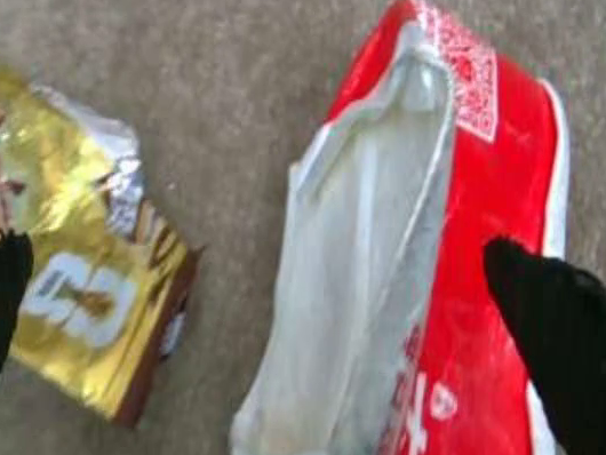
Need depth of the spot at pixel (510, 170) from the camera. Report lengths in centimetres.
19 cm
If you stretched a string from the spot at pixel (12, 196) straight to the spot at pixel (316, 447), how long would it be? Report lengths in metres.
0.12 m
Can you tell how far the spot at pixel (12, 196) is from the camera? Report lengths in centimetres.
18 cm
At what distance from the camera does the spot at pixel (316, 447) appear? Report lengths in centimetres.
15 cm
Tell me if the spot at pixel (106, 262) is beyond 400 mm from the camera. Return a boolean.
false
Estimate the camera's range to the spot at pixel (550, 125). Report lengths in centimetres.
20 cm
